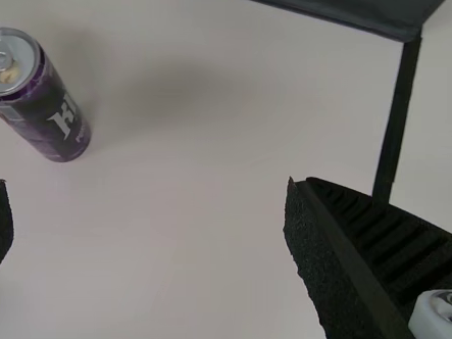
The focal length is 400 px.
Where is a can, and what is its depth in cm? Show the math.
Location: (9, 73)
Opposite edges: (5, 119), (54, 70)
Size in the image = √((54 − 5)² + (119 − 70)²) = 69 px
Physical size ≈ 5.1 cm
Depth = focal length × physical size / size in the image = 400 × 5.1 / 69 = 29.6 cm
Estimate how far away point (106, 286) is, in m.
0.376
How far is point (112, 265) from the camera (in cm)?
38.1
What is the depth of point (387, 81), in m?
0.433
